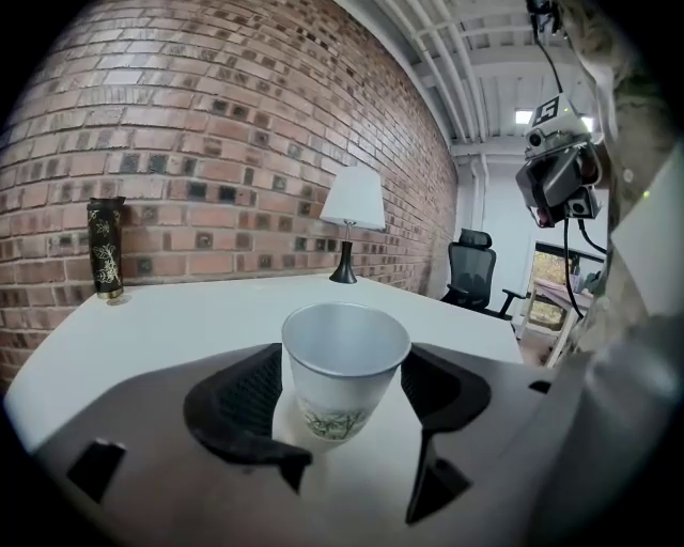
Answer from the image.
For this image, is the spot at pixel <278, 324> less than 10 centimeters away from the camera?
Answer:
Nope
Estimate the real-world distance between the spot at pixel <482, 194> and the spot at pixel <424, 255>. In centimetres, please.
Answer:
192.8
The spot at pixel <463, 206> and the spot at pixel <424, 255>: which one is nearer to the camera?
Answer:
spot at pixel <424, 255>
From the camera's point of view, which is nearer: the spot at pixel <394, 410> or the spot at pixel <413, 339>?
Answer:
spot at pixel <394, 410>
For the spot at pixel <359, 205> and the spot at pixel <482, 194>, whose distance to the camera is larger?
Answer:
spot at pixel <482, 194>
